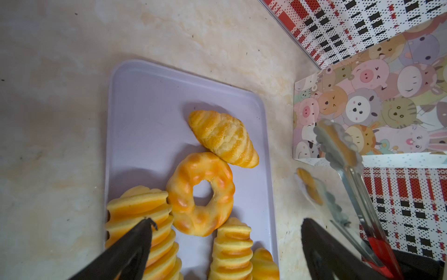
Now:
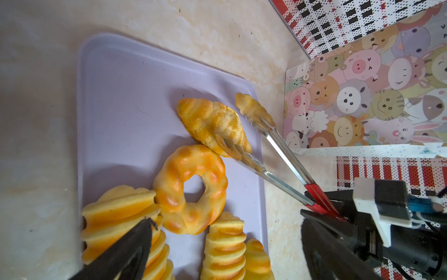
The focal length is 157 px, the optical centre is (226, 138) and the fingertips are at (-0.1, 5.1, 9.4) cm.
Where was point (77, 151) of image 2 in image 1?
[106, 155]
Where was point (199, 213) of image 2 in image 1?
[207, 216]
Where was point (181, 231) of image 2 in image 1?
[190, 231]
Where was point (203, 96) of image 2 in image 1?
[212, 108]
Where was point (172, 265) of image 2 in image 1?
[181, 263]
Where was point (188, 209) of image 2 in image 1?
[196, 211]
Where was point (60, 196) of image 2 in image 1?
[90, 193]
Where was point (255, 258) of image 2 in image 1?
[263, 267]
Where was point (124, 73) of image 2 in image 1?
[145, 90]
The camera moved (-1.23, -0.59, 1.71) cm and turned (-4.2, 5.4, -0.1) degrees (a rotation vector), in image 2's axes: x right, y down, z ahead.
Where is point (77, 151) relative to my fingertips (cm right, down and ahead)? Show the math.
Same point in image 1: (106, 155)
Lens distortion: small
With the camera's turn undone = (106, 155) rotated by (4.2, -5.4, 0.1) degrees = (81, 144)
Shift in y = 144 - 151 = -7 px, too small to triangulate
Depth by eye ≈ 14.5 cm
Right of the camera = (x - centre x) · depth / focal length = (77 - 226) · 14.5 / 157 = -13.8 cm
Down from the camera = (y - centre y) · depth / focal length = (151 - 138) · 14.5 / 157 = 1.2 cm
From the fingertips = (right, down, depth) - fingertips = (-13.8, 1.2, 14.5) - (-0.1, 5.1, 9.4) = (-13.7, -3.9, 5.1) cm
Would closing now pinch that exact spot? no
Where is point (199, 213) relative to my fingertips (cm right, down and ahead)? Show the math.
Same point in image 1: (207, 216)
Lens distortion: small
With the camera's turn undone = (207, 216) rotated by (4.2, -5.4, 0.1) degrees = (193, 203)
Shift in y = 203 - 213 = -10 px
Pixels from centre = 203 - 138 = 65 px
Depth = (focal length · move down - pixels from centre · move ahead) / shift = (157 · (-0.59) - 65 · 1.71) / (-10) = (-92.63 - 111.15) / (-10) = -203.78 / (-10) = 20.4 cm
Right of the camera ≈ -3.5 cm
Down from the camera ≈ 9.1 cm
From the fingertips = (right, down, depth) - fingertips = (-3.5, 9.1, 20.4) - (-0.1, 5.1, 9.4) = (-3.4, 4.0, 11.0) cm
Would closing now pinch that exact spot? no
